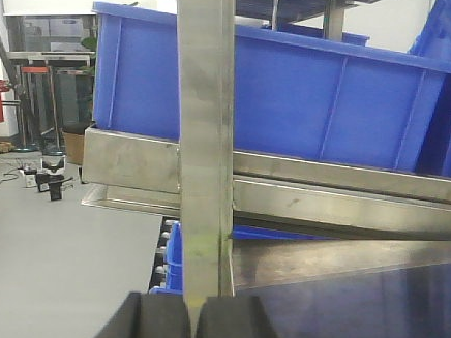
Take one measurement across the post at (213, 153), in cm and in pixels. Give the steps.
Physical size ~ 6.1 cm
Opposite edges: (180, 153), (232, 153)
Size in the image = 232 - 180 = 52 px
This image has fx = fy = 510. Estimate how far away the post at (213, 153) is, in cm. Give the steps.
Depth = focal length * physical size / size in the image = 510 * 6.1 / 52 = 59.8 cm
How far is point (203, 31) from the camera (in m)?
0.561
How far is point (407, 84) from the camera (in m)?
0.663
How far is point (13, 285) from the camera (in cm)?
234.3
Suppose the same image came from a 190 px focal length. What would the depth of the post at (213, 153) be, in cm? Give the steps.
Depth = focal length * physical size / size in the image = 190 * 6.1 / 52 = 22.3 cm
